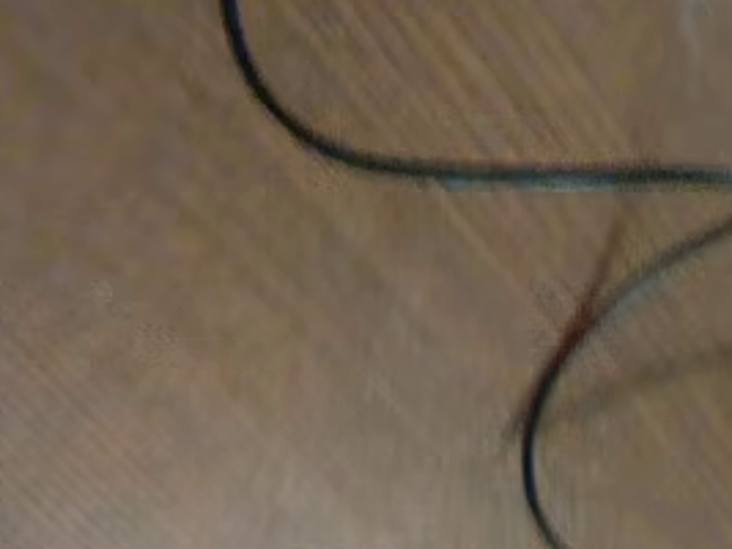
Estimate the real-world distance between the point at column 648, row 476 and the point at column 149, row 220.
Answer:
16.1 cm
Estimate the real-world distance between the point at column 689, row 152 and the point at column 206, row 481.
Answer:
16.1 cm
Estimate the real-world distance between the point at column 176, row 363 and the point at column 12, row 50.
Answer:
7.6 cm
What's the z-distance of the point at column 689, row 152 from the camera?
Answer:
25.2 cm
If I'm looking through this camera, how far away is the point at column 149, row 220?
Answer:
21.7 cm
Give me the depth of the point at column 12, row 50.
Answer:
20.6 cm
how far away is the point at column 176, row 363 from the camera in this shot
Answer:
22.3 cm
